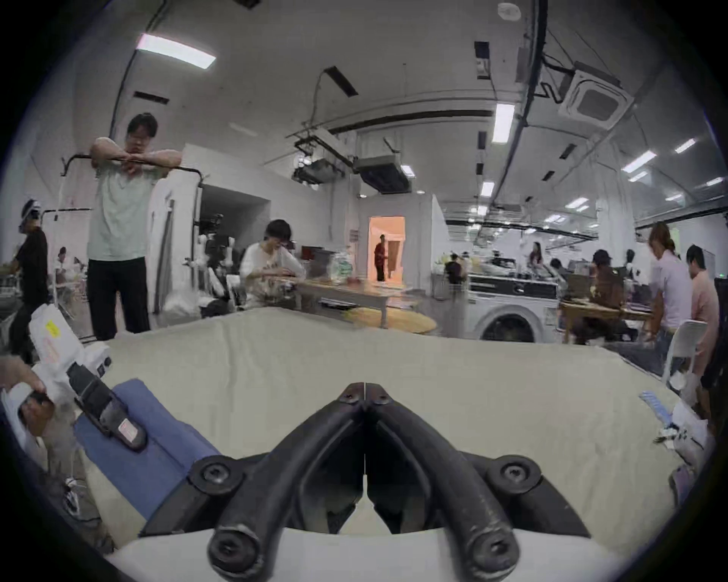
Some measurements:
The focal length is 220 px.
In camera coordinates, the point at (394, 111) has a depth of 3.8 m.
The nearer to the camera, of the point at (220, 404) and the point at (525, 152), is the point at (220, 404).
The distance of the point at (409, 308) from the point at (394, 111) is about 4.6 m.
The distance from the point at (220, 404) to the point at (263, 219) is 5.2 m.
The point at (226, 415) sits 0.3 m from the camera.
